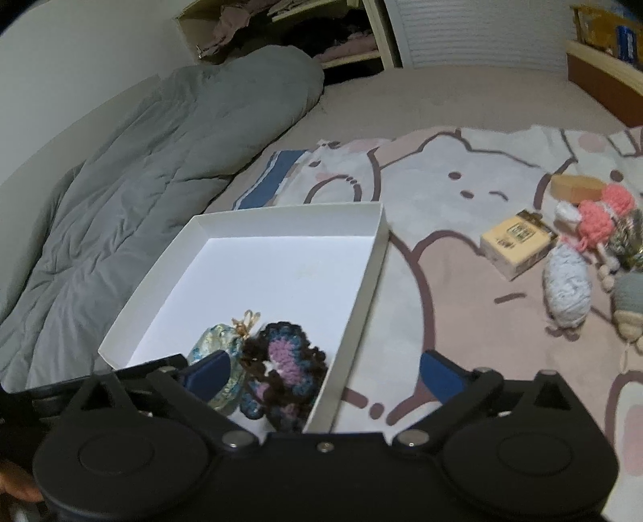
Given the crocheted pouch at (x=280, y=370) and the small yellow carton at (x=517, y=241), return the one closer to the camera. the crocheted pouch
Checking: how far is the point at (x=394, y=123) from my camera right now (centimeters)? 57.6 cm
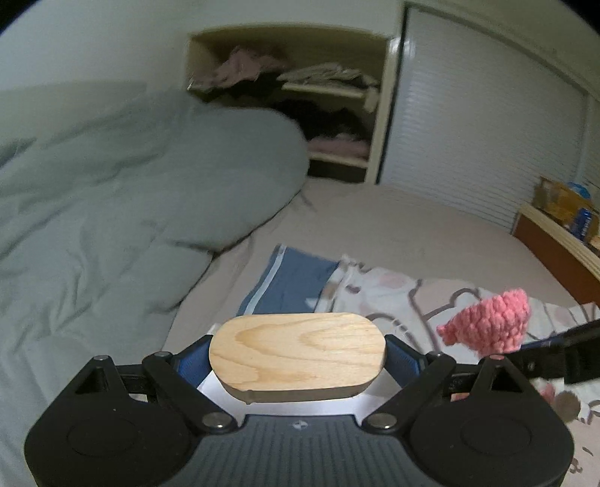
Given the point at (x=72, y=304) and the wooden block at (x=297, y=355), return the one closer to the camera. the wooden block at (x=297, y=355)
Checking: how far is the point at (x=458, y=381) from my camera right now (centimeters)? 8.0 cm
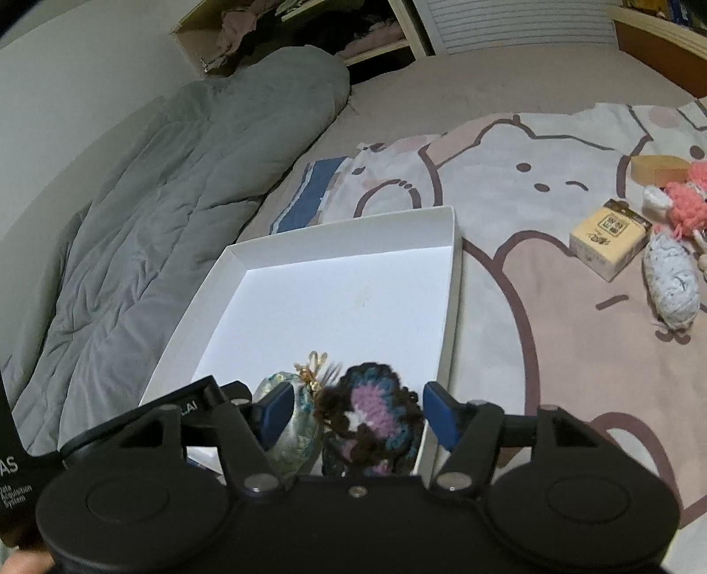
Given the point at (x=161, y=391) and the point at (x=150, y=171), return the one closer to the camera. the point at (x=161, y=391)
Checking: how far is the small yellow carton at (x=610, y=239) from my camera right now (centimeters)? 21.5 cm
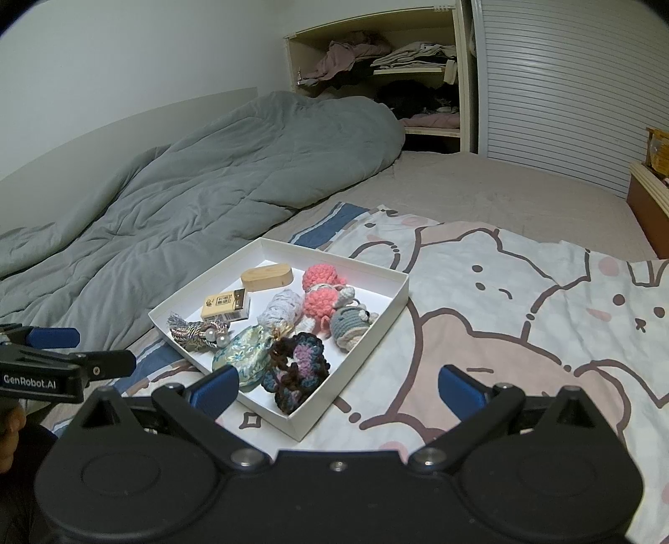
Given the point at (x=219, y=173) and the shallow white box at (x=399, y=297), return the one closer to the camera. the shallow white box at (x=399, y=297)
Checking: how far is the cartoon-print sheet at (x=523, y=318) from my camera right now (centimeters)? 39.1 cm
